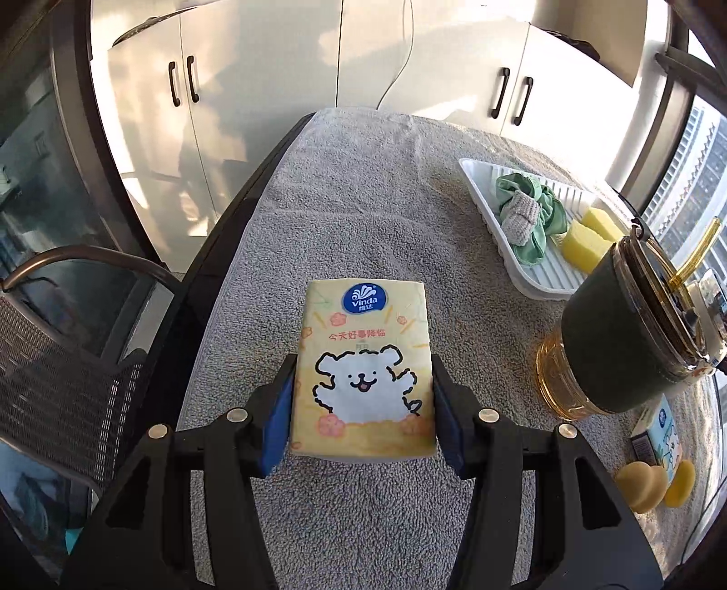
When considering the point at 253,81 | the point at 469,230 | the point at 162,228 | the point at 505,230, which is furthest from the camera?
the point at 162,228

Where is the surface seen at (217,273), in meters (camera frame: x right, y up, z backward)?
(-0.110, 0.013, -0.197)

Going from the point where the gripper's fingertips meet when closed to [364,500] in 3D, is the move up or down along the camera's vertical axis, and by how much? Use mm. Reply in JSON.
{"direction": "down", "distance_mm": 70}

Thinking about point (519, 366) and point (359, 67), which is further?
point (359, 67)

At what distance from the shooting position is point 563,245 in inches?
9.30

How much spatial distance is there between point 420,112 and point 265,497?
668 millimetres

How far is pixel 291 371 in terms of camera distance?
0.102 meters

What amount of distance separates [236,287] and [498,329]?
0.614 feet

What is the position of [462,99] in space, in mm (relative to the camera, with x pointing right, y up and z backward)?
(221, 414, -476)

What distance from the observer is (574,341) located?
118mm

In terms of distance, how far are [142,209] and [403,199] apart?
1.001 m

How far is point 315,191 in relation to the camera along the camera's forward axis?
259 mm

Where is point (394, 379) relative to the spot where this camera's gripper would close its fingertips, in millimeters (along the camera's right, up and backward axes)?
(12, 3, 33)

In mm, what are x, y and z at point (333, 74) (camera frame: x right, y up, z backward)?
(-57, 454, -461)

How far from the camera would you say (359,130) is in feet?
1.238

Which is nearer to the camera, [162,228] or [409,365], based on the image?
[409,365]

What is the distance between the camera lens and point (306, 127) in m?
0.382

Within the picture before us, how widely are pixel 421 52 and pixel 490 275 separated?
505 mm

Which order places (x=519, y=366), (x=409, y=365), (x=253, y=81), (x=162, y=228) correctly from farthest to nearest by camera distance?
(x=162, y=228) > (x=253, y=81) > (x=519, y=366) > (x=409, y=365)

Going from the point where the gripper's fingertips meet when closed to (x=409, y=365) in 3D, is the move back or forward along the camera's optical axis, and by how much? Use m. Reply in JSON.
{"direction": "back", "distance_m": 0.031}

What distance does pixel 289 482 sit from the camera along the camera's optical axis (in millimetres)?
115

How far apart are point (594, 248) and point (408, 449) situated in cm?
27.6

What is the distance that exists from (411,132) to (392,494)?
0.453m

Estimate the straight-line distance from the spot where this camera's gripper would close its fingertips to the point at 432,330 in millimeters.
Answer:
64

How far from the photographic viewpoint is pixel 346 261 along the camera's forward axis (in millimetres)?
208

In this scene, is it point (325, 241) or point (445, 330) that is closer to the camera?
point (445, 330)

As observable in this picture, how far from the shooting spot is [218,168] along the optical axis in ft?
2.147
